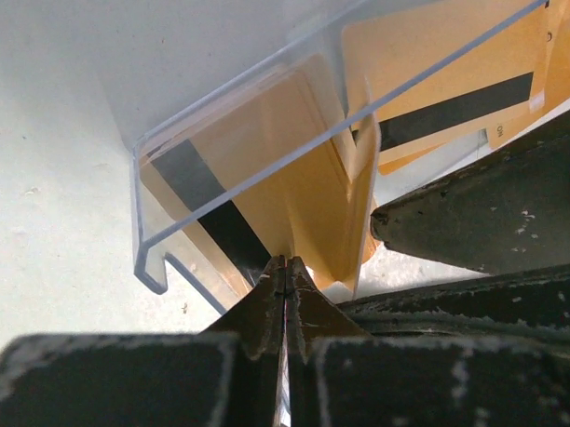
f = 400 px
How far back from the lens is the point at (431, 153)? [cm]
17.3 cm.
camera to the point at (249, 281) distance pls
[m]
0.154 m.
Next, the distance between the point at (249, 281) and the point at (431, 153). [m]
0.095 m.
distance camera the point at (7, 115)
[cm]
11.4 cm.
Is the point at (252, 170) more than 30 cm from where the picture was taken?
No.
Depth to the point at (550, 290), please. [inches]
2.5 in.
